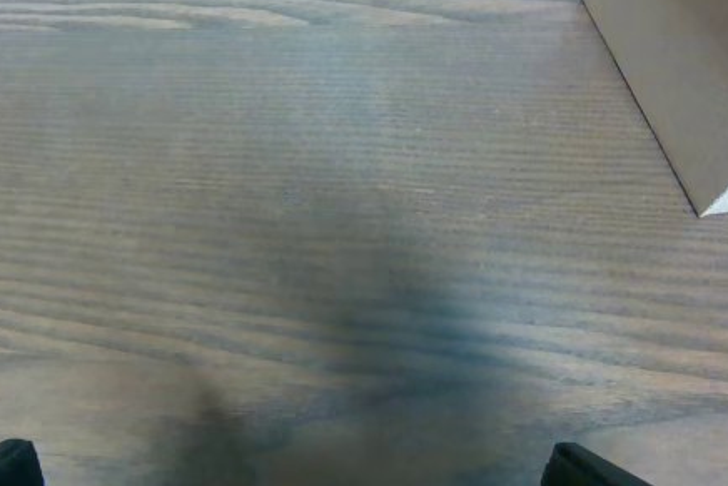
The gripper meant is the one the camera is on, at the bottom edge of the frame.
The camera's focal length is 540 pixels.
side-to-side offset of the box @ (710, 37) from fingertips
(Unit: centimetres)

right: 14.4 cm

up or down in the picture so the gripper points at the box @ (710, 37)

up

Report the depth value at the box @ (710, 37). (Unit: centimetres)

18.2 cm

